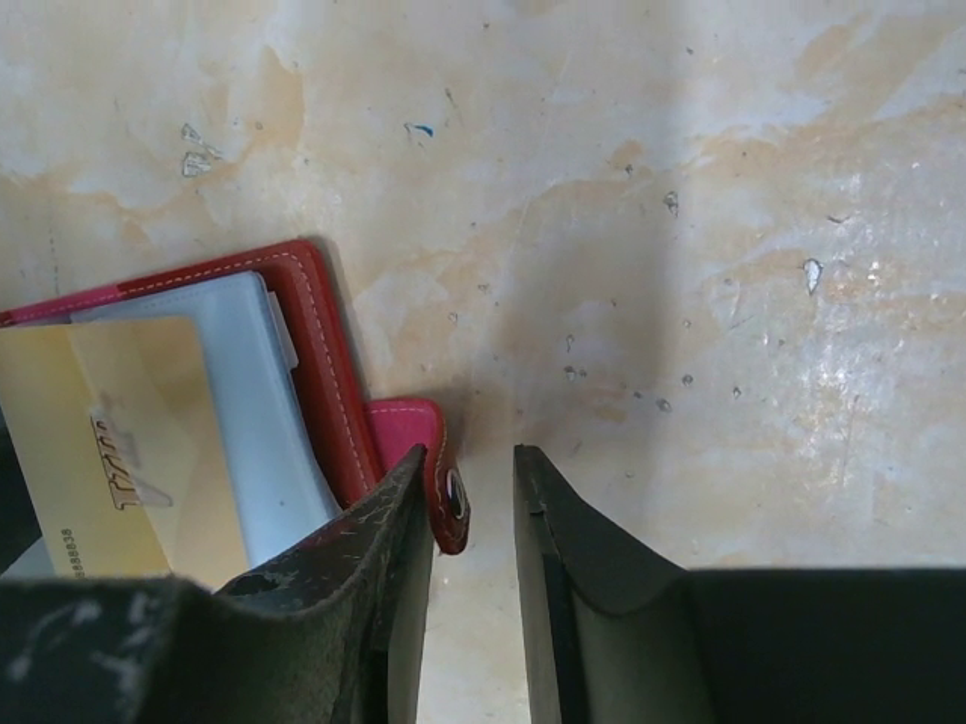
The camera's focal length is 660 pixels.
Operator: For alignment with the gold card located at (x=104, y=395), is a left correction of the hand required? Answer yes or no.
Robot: Yes.
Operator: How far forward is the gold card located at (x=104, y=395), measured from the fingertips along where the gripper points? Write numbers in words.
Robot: Two centimetres.
